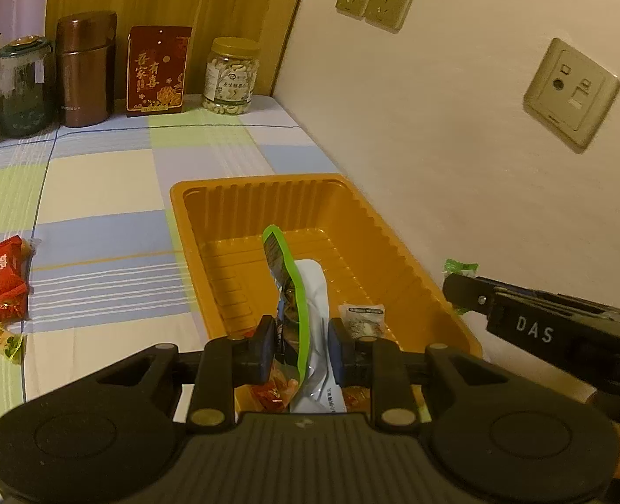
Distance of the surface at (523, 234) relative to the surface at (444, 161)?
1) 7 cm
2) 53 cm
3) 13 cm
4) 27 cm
3) 13 cm
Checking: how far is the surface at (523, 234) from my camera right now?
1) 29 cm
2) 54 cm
1) 29 cm
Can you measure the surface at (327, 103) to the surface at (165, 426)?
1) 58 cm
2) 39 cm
1) 58 cm
